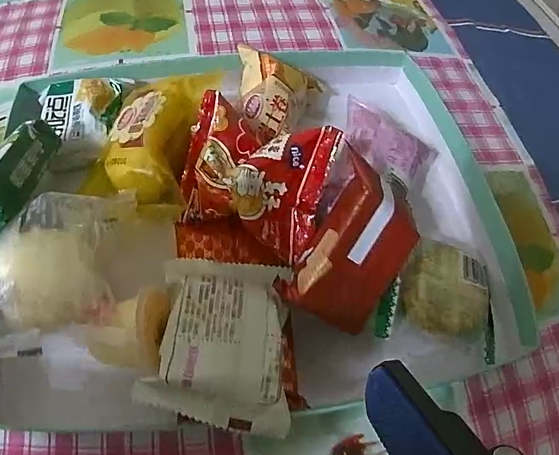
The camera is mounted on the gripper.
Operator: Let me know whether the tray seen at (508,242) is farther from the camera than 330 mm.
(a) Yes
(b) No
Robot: (b)
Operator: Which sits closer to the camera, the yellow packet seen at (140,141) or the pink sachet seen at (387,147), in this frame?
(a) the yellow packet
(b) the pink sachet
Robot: (a)
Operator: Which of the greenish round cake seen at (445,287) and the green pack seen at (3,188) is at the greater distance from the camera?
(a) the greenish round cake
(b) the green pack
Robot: (a)
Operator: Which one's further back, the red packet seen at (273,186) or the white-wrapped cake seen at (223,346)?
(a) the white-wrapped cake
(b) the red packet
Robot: (b)
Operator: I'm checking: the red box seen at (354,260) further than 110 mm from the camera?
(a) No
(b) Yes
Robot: (b)
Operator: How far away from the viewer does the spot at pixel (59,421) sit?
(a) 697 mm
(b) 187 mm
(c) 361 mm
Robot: (b)
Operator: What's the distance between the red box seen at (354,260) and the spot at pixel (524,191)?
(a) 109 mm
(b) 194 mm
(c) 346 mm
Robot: (b)
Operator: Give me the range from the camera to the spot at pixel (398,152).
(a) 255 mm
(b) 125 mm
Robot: (a)
